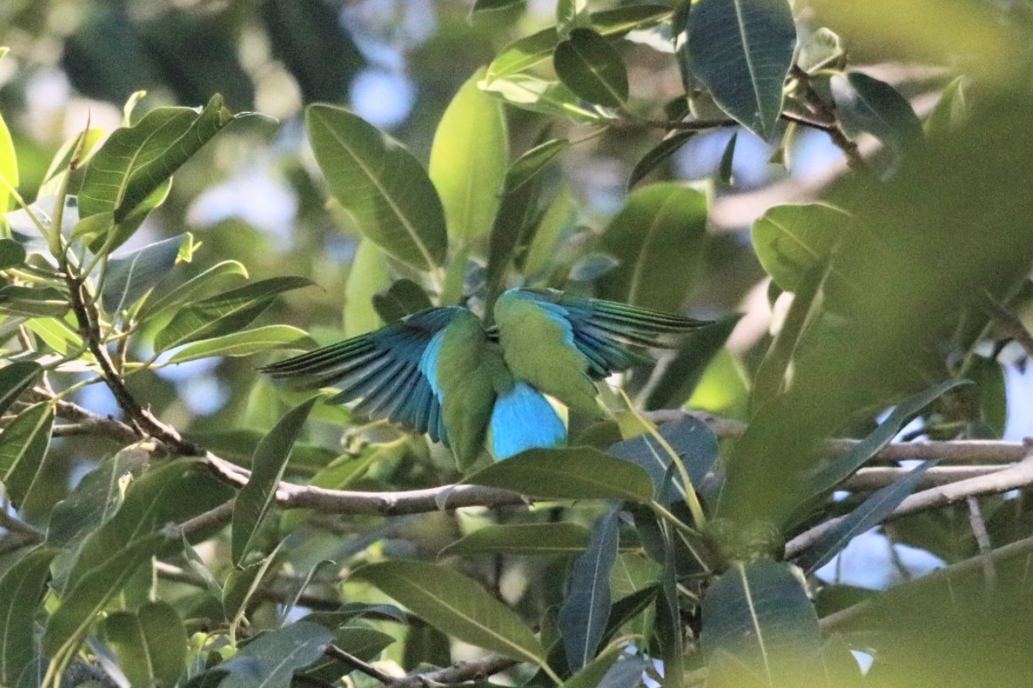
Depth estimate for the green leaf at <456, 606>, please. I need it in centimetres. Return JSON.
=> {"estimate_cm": 76.2}
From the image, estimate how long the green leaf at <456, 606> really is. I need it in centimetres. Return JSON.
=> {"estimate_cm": 8.5}
